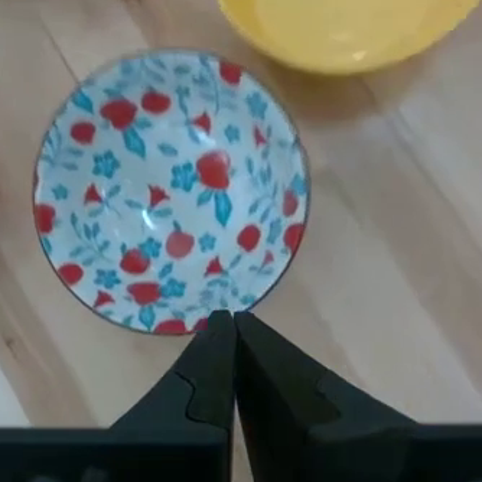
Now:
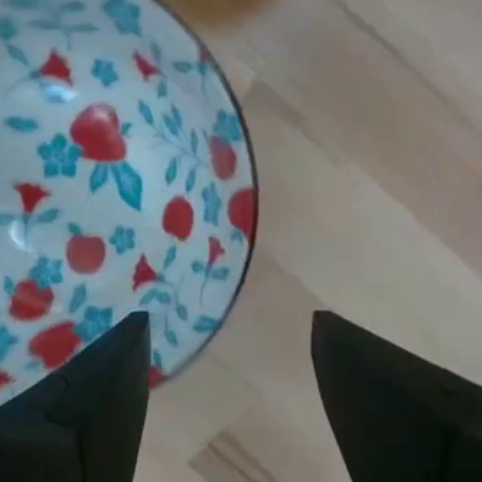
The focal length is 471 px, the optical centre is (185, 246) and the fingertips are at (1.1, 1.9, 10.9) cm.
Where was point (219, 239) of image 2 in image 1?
[272, 252]
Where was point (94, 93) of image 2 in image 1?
[221, 143]
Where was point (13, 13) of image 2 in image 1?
[193, 87]
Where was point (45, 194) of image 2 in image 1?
[166, 197]
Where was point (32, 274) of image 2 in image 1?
[140, 246]
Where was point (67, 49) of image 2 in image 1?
[213, 113]
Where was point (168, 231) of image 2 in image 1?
[239, 244]
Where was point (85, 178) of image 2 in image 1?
[196, 195]
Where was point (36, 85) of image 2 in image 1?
[186, 129]
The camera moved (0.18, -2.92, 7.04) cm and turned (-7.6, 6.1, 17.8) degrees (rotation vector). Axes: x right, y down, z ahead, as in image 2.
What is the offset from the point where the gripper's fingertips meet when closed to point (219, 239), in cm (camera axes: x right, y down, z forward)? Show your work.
Same point in image 1: (272, 252)
Lens distortion: small
With the camera's turn undone = (272, 252) rotated by (7.6, -6.1, -17.8) degrees = (210, 171)
Shift in y = 171 - 239 = -68 px
Pixels from centre = 171 - 246 = -75 px
Depth = (focal length * move down - pixels from centre * move ahead) / shift = (471 * (-2.92) - (-75) * 7.04) / (-68) = (-1375.32 - (-528)) / (-68) = -847.32 / (-68) = 12.5 cm
Right of the camera = (x - centre x) * depth / focal length = (219 - 185) * 12.5 / 471 = 0.9 cm
Down from the camera = (y - centre y) * depth / focal length = (239 - 246) * 12.5 / 471 = -0.2 cm
Offset = (right, down, depth) - fingertips = (0.9, -0.2, 12.5) - (1.1, 1.9, 10.9) = (-0.2, -2.1, 1.6) cm
Between the fingers? no
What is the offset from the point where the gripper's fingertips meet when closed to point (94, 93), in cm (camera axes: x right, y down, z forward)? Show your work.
Same point in image 1: (221, 143)
Lens distortion: small
With the camera's turn undone = (221, 143) rotated by (7.6, -6.1, -17.8) degrees = (127, 77)
Shift in x = 127 - 94 = 33 px
Pixels from centre = 127 - 185 = -58 px
Depth = (focal length * move right - pixels from centre * move ahead) / shift = (471 * 0.18 - (-58) * 7.04) / 33 = (84.78 - (-408.32)) / 33 = 493.1 / 33 = 14.9 cm
Right of the camera = (x - centre x) * depth / focal length = (94 - 185) * 14.9 / 471 = -2.9 cm
Down from the camera = (y - centre y) * depth / focal length = (93 - 246) * 14.9 / 471 = -4.8 cm
Offset = (right, down, depth) - fingertips = (-2.9, -4.8, 14.9) - (1.1, 1.9, 10.9) = (-4.0, -6.7, 4.0) cm
Between the fingers? no
